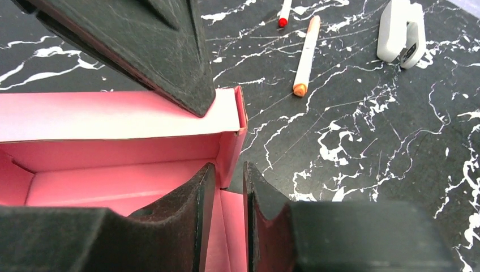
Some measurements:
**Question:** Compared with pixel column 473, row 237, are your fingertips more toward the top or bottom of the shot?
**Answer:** top

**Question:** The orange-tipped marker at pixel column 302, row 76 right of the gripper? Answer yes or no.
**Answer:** yes

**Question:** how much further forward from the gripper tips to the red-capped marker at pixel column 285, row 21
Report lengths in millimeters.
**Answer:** 194 millimeters

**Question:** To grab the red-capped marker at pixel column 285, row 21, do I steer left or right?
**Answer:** right

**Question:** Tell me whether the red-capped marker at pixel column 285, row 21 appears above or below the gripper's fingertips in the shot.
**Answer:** above

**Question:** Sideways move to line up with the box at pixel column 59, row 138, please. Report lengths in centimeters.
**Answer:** 6.2 centimeters to the left

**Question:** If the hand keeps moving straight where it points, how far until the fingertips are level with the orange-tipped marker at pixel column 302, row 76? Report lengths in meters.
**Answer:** 0.108 meters

